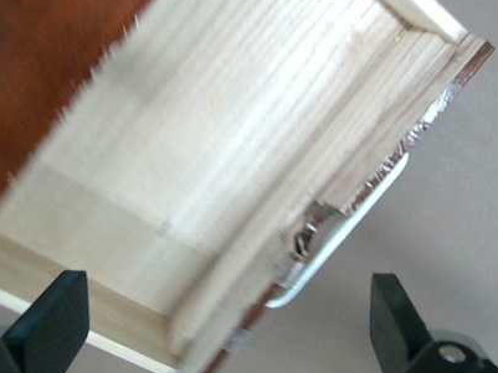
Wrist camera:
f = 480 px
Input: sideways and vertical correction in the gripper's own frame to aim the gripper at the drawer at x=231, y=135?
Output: You'd move 1.1 cm left and 3.1 cm up.
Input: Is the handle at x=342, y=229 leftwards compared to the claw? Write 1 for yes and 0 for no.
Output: 0
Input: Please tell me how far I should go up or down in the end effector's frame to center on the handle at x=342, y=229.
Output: Shift 3.3 cm down.
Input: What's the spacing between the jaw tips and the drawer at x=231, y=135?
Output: approx 19.7 cm
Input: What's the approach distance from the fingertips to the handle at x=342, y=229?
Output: About 17.4 cm along the axis.
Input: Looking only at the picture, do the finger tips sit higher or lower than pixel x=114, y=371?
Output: The finger tips are higher in the picture.
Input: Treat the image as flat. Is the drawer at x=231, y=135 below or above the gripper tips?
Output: The drawer at x=231, y=135 appears above the gripper tips in the image.
